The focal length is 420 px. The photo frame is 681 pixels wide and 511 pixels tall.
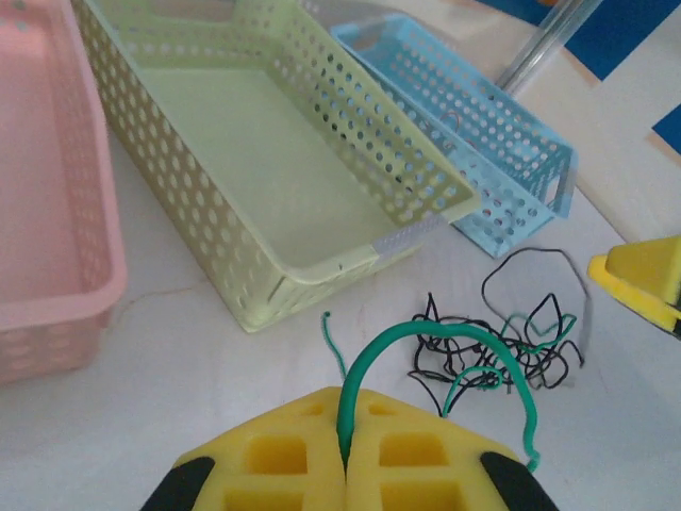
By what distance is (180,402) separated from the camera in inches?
8.83

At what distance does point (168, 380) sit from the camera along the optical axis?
0.229m

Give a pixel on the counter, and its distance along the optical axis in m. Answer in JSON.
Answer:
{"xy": [161, 362], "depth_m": 0.233}

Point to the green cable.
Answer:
(468,334)

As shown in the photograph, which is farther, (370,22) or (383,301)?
(370,22)

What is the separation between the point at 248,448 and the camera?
0.221ft

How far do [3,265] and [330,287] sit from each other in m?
0.187

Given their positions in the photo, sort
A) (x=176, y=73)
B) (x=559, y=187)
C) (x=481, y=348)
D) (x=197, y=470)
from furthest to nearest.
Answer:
(x=559, y=187) > (x=176, y=73) > (x=481, y=348) > (x=197, y=470)

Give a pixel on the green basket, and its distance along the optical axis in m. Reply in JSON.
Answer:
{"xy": [341, 260], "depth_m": 0.224}

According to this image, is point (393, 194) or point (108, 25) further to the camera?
point (393, 194)

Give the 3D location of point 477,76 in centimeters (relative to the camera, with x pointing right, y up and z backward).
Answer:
(17.6, 23.1, -53.8)

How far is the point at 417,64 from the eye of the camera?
1.846ft

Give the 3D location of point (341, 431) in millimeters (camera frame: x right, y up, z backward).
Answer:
(0, -30, -71)

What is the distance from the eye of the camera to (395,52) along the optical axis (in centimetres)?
56.3

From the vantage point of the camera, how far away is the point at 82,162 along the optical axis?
229 mm

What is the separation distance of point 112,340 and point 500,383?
0.282 metres

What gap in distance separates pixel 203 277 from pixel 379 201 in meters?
0.191

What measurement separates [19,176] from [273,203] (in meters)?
0.168

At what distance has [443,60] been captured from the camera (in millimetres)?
546

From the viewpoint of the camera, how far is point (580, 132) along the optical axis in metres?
0.705
